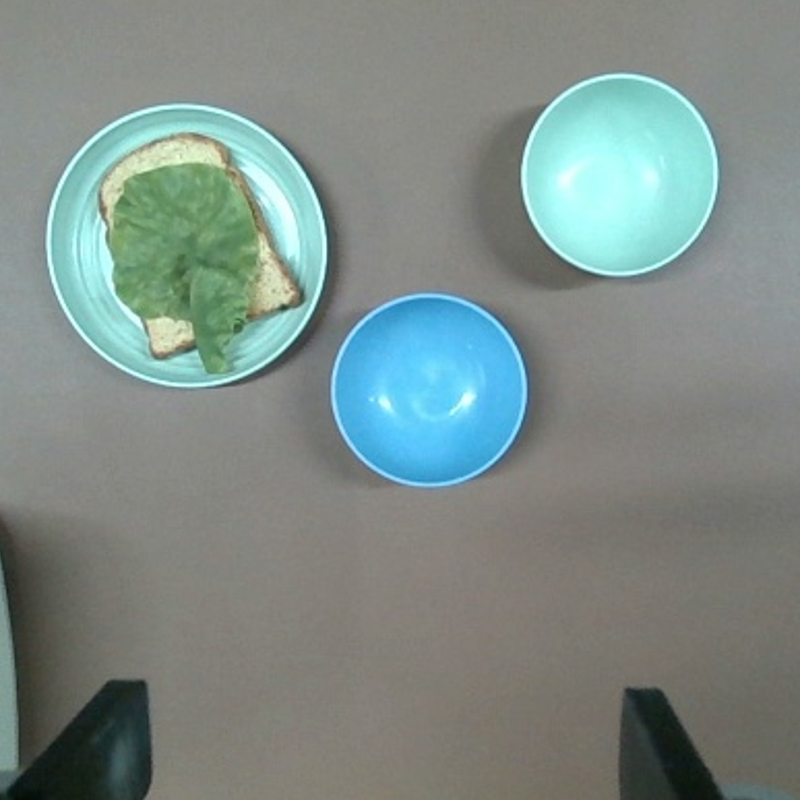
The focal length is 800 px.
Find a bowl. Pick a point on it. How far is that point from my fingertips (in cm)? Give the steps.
Where the fingertips would meet: pixel (386, 731), depth: about 16.4 cm
Bowl: pixel (621, 162), depth: about 58.6 cm
Ahead = object depth - fingertip depth = 58.6 - 16.4 = 42.2 cm
Right of the fingertips: about 14.6 cm
Down from the fingertips: about -25.8 cm
Distance = sqrt(ahead^2 + right^2 + down^2) = sqrt(42.2^2 + 14.6^2 + (-25.8)^2) = 51.6 cm
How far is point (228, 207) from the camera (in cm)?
55.8
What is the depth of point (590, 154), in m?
0.585
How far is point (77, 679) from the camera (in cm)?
62.7
